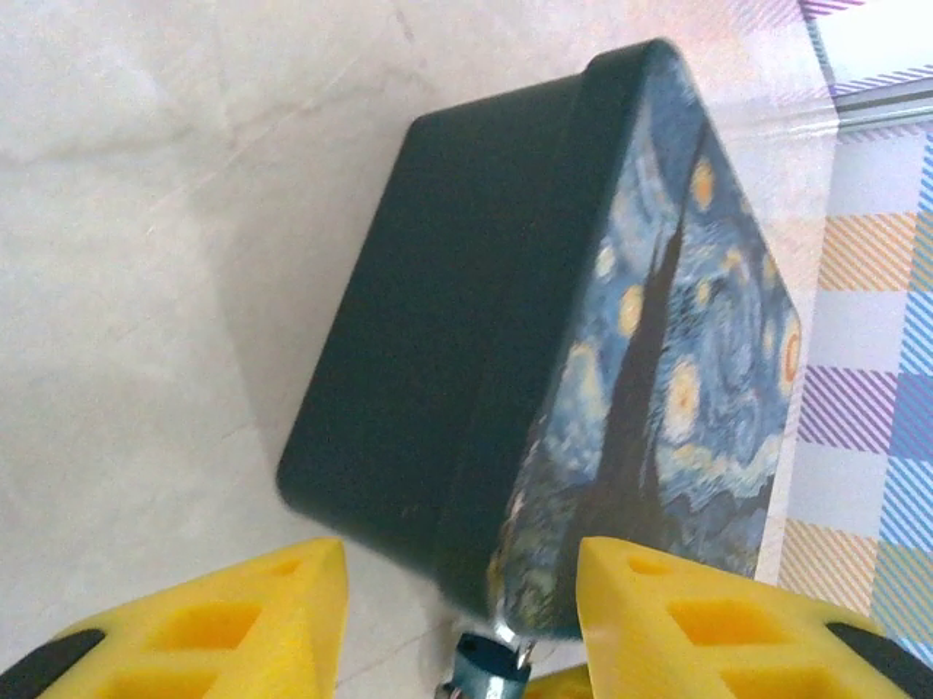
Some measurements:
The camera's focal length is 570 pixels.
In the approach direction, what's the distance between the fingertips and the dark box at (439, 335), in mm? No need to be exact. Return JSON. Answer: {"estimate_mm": 48}
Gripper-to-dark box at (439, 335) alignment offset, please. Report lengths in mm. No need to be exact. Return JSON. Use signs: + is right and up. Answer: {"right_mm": -5, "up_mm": 20}
